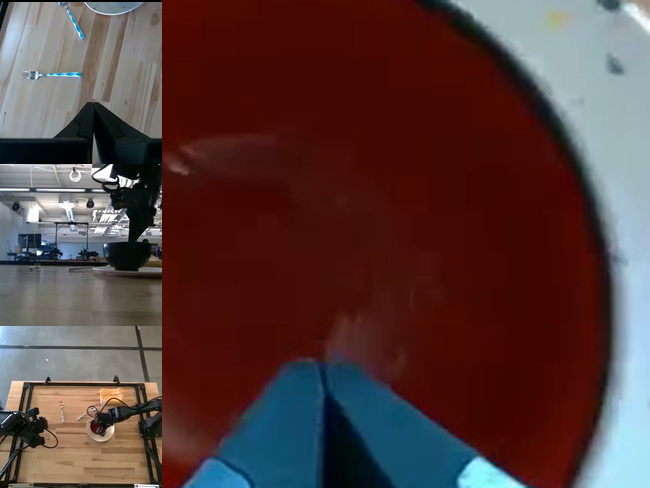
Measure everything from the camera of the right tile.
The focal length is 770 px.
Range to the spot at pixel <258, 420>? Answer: approx. 3.2 inches
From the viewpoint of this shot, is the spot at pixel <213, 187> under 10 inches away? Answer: yes
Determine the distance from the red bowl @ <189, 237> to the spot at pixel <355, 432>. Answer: approx. 4.1 inches
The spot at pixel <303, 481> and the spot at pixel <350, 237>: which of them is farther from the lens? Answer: the spot at pixel <350, 237>
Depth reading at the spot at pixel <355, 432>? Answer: approx. 3.2 inches
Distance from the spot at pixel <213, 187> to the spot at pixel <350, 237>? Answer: approx. 1.3 inches
